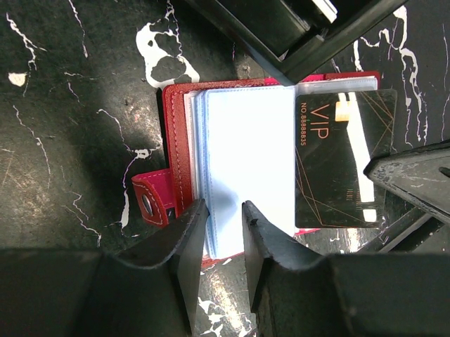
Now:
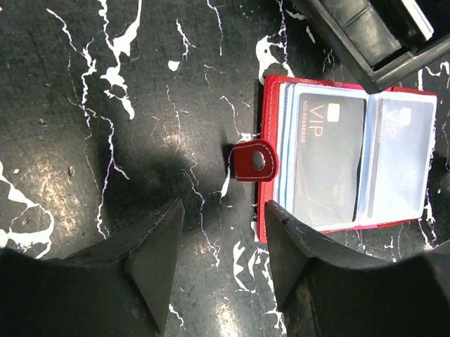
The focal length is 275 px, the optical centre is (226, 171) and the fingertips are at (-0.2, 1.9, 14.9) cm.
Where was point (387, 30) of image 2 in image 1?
[288, 10]
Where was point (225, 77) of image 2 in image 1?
[98, 84]
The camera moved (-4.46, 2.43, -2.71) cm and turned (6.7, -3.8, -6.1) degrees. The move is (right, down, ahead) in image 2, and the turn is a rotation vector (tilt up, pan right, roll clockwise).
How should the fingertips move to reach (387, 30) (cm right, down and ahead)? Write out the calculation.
Match in image 1: (288, 10)
Lens distortion: small
Corrected for the turn = (288, 10) rotated by (-6.7, 3.8, 6.1) degrees = (318, 56)
Disparity in x = 318 − 387 = -69 px
Pixels from centre = 318 − 226 = 92 px
Depth = (focal length × move right − pixels from centre × move ahead) / disparity = (275 × (-4.46) − 92 × (-2.71)) / (-69) = (-1226.5 − (-249.32)) / (-69) = -977.18 / (-69) = 14.2 cm
Right of the camera = (x − centre x) × depth / focal length = (387 − 226) × 14.2 / 275 = 8.3 cm
Down from the camera = (y − centre y) × depth / focal length = (30 − 171) × 14.2 / 275 = -7.3 cm
From the fingertips = (right, down, depth) − fingertips = (8.3, -7.3, 14.2) − (-0.2, 1.9, 14.9) = (8.5, -9.2, -0.7) cm
Would the fingertips close on that exact spot? no
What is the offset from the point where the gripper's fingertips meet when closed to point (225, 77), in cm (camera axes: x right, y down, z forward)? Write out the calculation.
Match in image 1: (98, 84)
Lens distortion: small
Corrected for the turn = (98, 84) rotated by (-6.7, 3.8, 6.1) degrees = (131, 109)
Disparity in x = 131 − 225 = -94 px
Pixels from centre = 131 − 226 = -95 px
Depth = (focal length × move right − pixels from centre × move ahead) / disparity = (275 × (-4.46) − (-95) × (-2.71)) / (-94) = (-1226.5 − 257.45) / (-94) = -1483.95 / (-94) = 15.8 cm
Right of the camera = (x − centre x) × depth / focal length = (225 − 226) × 15.8 / 275 = -0.1 cm
Down from the camera = (y − centre y) × depth / focal length = (77 − 171) × 15.8 / 275 = -5.4 cm
From the fingertips = (right, down, depth) − fingertips = (-0.1, -5.4, 15.8) − (-0.2, 1.9, 14.9) = (0.1, -7.3, 0.9) cm
Would the fingertips close on that exact spot? no
